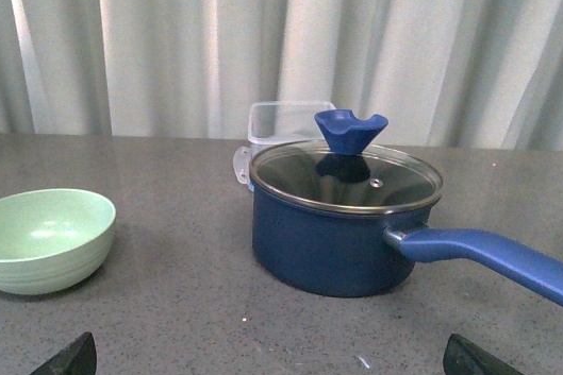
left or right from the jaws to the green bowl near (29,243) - Left.
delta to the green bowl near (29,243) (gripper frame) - Left by 20.5 cm, down by 13.5 cm, forward by 28.8 cm.
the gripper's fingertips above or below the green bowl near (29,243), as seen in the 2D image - Below.
